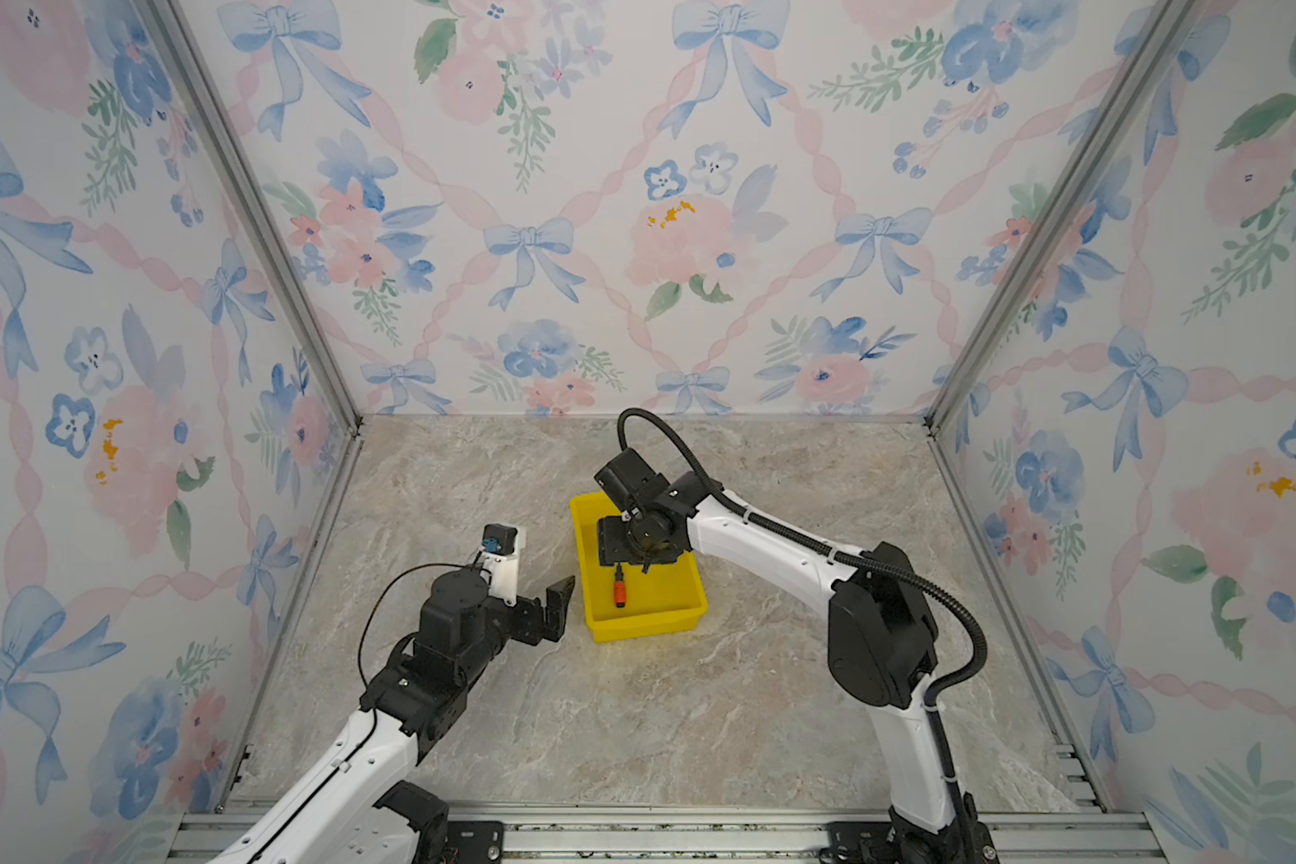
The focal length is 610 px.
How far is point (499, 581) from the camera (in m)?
0.70
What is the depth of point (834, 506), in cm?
109.6
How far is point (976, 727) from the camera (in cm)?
85.7
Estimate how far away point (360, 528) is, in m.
1.07
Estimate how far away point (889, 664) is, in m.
0.54
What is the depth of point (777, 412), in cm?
125.4
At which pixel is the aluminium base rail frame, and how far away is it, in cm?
(745, 839), 77.6 cm
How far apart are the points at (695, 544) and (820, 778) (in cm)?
40.1
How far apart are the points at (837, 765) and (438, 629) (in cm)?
57.7
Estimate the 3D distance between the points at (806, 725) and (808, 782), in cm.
7.4
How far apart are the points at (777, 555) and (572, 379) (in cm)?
69.7
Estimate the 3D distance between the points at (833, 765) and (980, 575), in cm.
43.3
